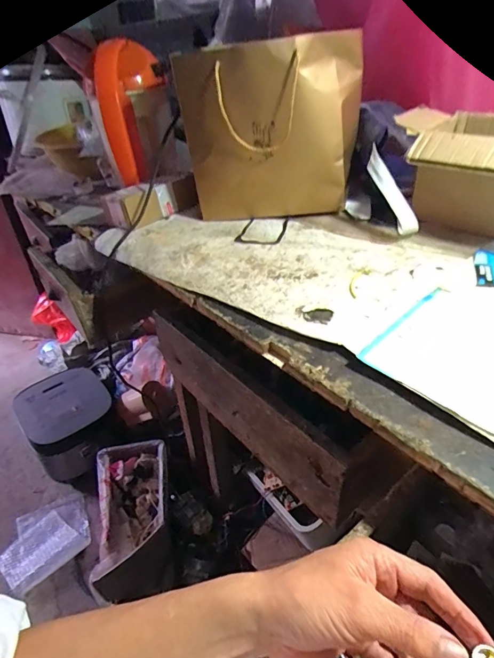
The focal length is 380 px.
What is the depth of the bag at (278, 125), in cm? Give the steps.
Endpoints: (173, 78), (363, 78)
Actual span ≈ 33.2 cm
Span in pixels = 363 − 173 = 190 px
Depth = focal length × actual span / span in pixels = 380 × 33.2 / 190 = 66.4 cm
